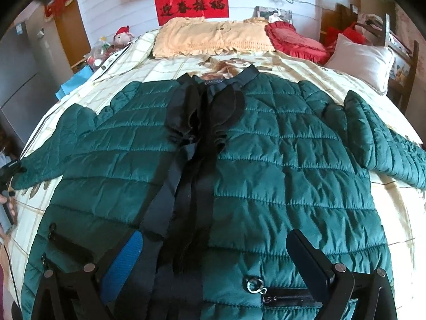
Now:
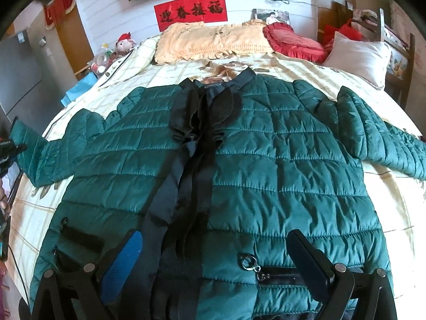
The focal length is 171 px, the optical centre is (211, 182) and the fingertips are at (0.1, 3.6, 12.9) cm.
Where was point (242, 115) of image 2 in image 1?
[245, 116]
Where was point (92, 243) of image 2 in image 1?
[81, 255]
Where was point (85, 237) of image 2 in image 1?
[74, 248]
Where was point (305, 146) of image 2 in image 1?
[313, 153]
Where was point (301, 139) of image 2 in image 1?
[309, 145]
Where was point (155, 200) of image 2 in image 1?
[149, 210]
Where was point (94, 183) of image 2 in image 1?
[83, 186]
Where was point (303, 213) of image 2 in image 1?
[312, 229]
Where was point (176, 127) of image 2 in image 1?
[173, 126]
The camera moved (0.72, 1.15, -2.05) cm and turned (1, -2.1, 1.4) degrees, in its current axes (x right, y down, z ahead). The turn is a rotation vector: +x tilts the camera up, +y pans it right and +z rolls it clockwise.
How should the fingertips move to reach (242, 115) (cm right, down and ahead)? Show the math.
In image 1: (245, 116)
Lens distortion: small
Corrected for the turn = (245, 116) rotated by (-1, 2.1, -1.4) degrees = (250, 118)
Shift in x = 250 - 242 = 8 px, too small to triangulate
Depth by eye ≈ 24.7 cm
Right of the camera ≈ 4.7 cm
Down from the camera ≈ -10.3 cm
Offset = (right, down, depth) - fingertips = (4.7, -10.3, 24.7) - (0.1, 3.6, 12.9) = (4.6, -13.9, 11.8) cm
If I closed now, would that point be between the fingertips? no
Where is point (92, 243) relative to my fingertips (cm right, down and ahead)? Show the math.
In image 1: (81, 255)
Lens distortion: too large to triangulate
Depth by eye ≈ 14.7 cm
Right of the camera ≈ -13.3 cm
Down from the camera ≈ 6.8 cm
Offset = (right, down, depth) - fingertips = (-13.3, 6.8, 14.7) - (0.1, 3.6, 12.9) = (-13.4, 3.2, 1.8) cm
If I closed now, would that point be between the fingertips? no
